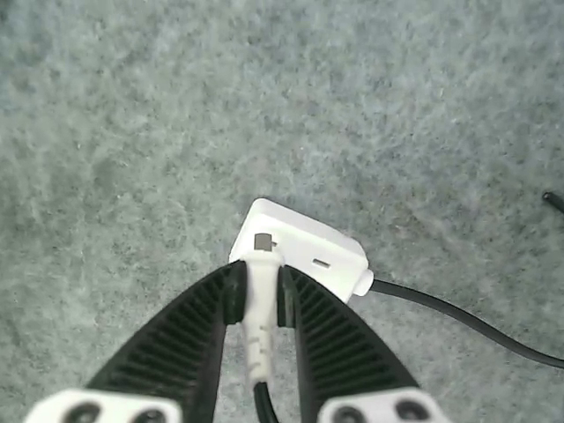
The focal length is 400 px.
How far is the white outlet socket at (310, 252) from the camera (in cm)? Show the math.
Real span ≈ 5.7 cm
Opposite edges: (241, 228), (373, 274)
Span in pixels = √((373 - 241)² + (274 - 228)²) = 140 px
Distance from the camera = focal length × real span / span in pixels = 400 × 5.7 / 140 = 16.3 cm
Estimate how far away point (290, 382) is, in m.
0.191
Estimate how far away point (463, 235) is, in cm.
16.9
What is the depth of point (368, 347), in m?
0.089
